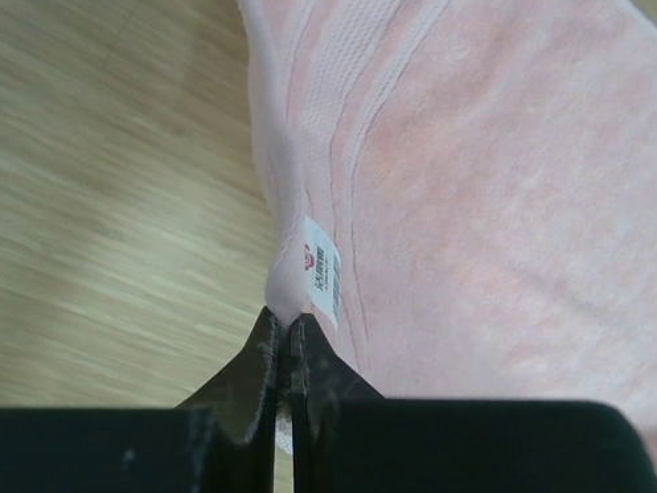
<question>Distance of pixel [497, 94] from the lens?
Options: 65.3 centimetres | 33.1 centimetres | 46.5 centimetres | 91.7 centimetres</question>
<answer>33.1 centimetres</answer>
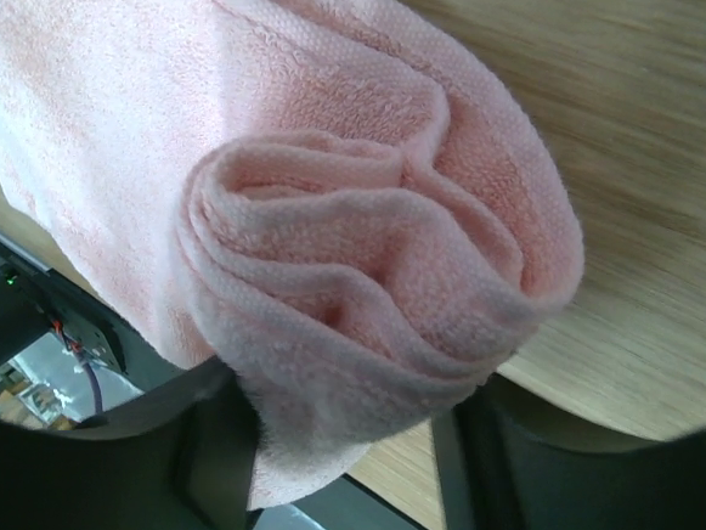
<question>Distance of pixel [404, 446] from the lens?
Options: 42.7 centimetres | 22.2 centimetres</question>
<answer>22.2 centimetres</answer>
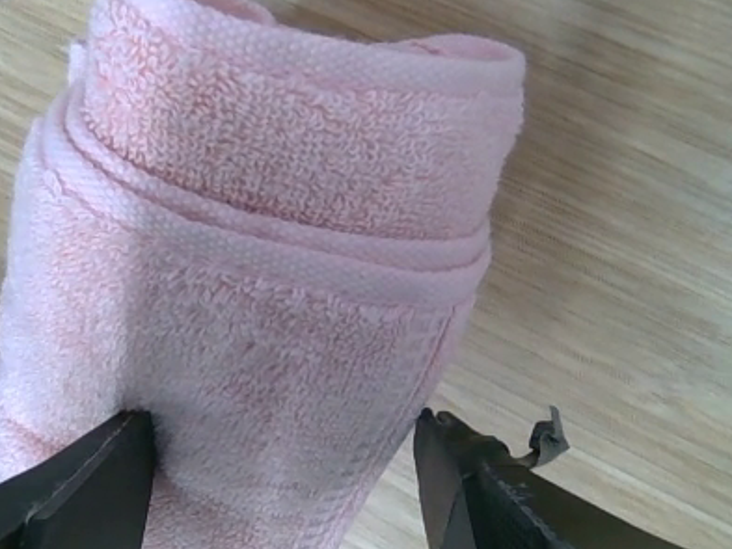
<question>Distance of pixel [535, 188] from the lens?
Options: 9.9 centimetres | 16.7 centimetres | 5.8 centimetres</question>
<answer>16.7 centimetres</answer>
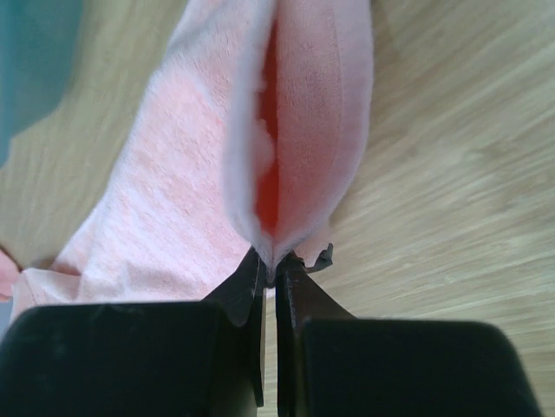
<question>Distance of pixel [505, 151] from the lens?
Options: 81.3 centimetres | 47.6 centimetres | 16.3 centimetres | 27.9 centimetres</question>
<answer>16.3 centimetres</answer>
